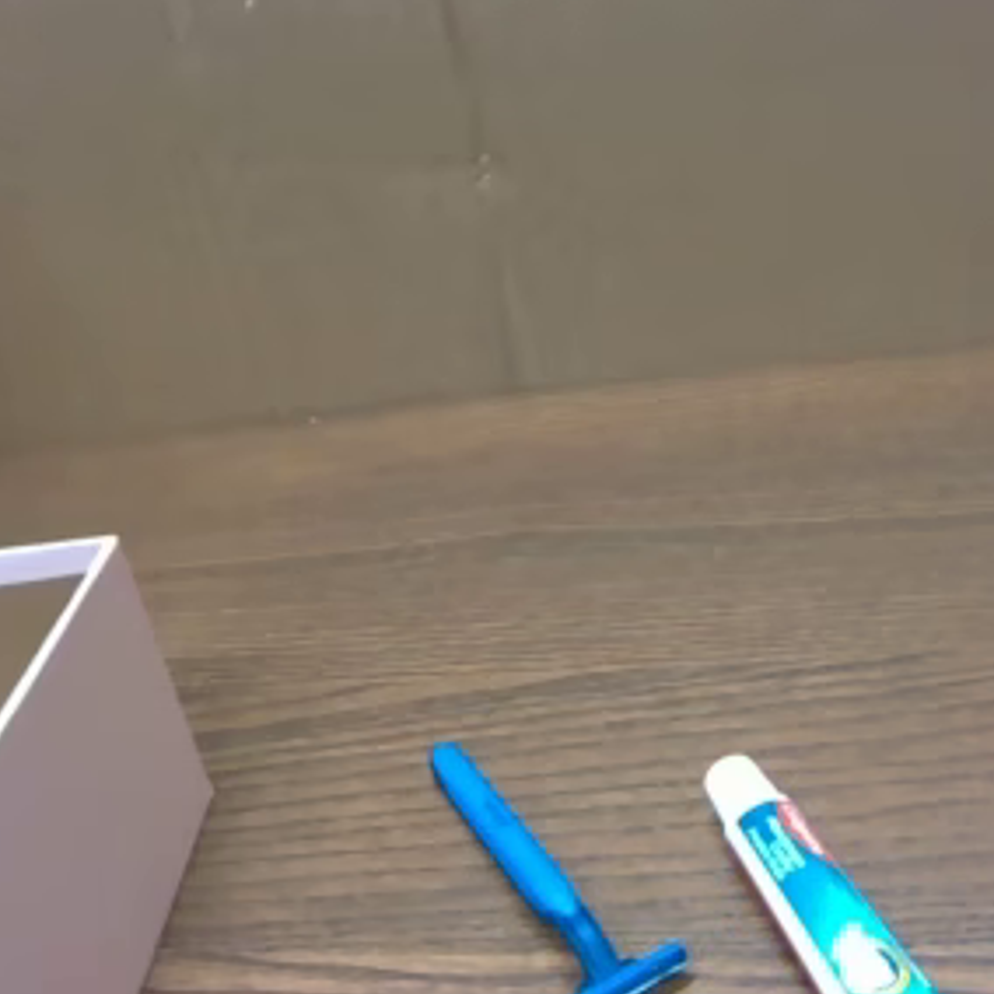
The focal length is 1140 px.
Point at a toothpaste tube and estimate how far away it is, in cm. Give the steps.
Pixel: (824, 922)
Endpoints: (800, 965), (874, 906)
Size in pixels = √((874 - 800)² + (965 - 906)²) = 95 px
Actual size ≈ 2.3 cm
Depth = focal length · actual size / size in pixels = 1140 · 2.3 / 95 = 27.6 cm
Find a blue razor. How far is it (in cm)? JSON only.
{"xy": [544, 890], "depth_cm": 30.4}
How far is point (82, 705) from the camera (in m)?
0.300
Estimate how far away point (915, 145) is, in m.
0.557
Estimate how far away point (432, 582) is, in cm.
48.3
